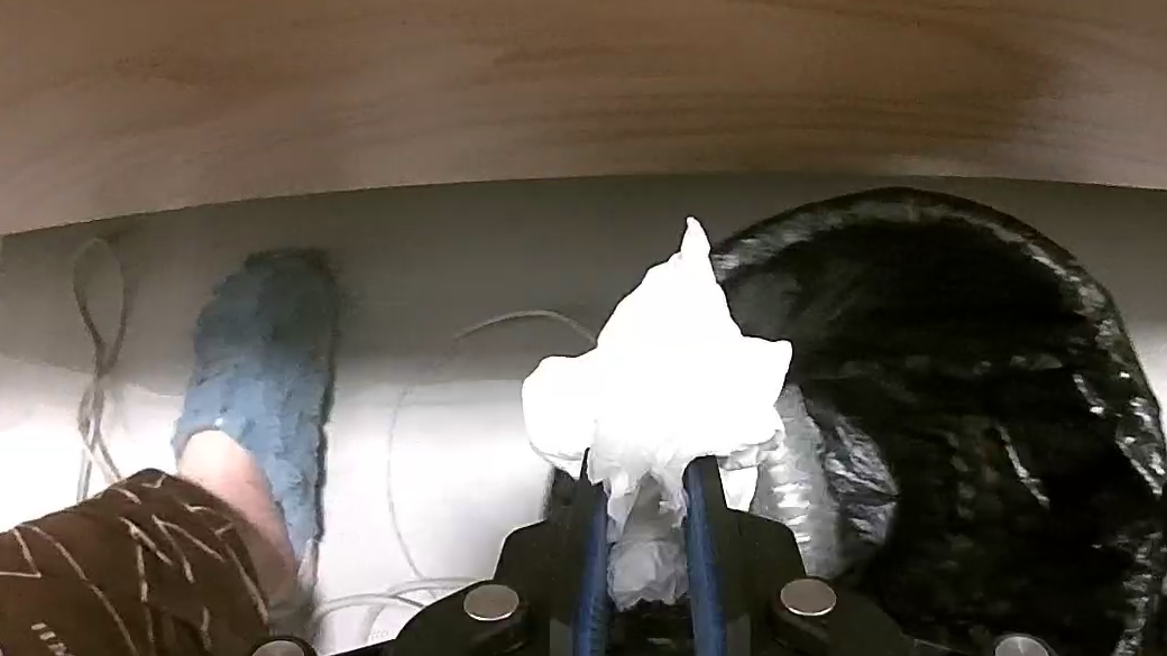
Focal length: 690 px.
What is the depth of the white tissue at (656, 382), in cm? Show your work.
Actual span ~ 4.4 cm
Endpoints: (603, 327), (754, 482)
Span in pixels = sqrt((754 - 603)**2 + (482 - 327)**2) = 216 px
Depth = focal length * actual span / span in pixels = 690 * 4.4 / 216 = 14.1 cm
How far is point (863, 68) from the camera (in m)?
0.187
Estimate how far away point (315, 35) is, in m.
0.150
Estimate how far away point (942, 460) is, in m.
0.391
